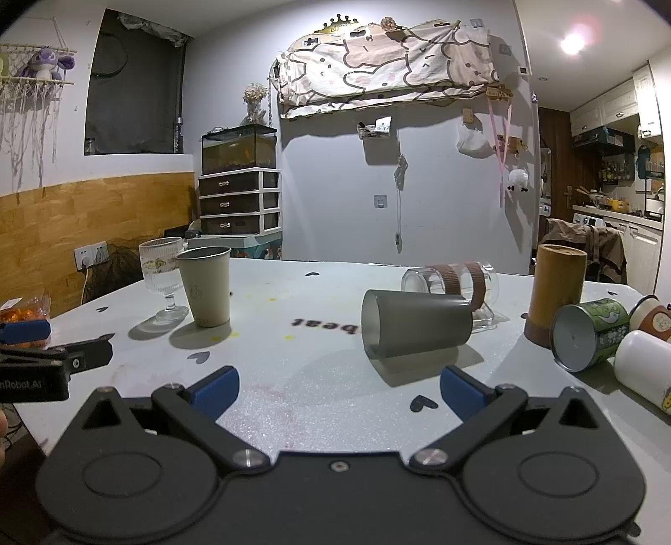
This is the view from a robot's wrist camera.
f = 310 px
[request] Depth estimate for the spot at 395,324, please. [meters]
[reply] 0.30 m
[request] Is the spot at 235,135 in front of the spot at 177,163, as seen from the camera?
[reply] yes
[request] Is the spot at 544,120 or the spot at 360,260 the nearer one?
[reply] the spot at 360,260
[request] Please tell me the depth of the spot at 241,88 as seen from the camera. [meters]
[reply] 1.27 m
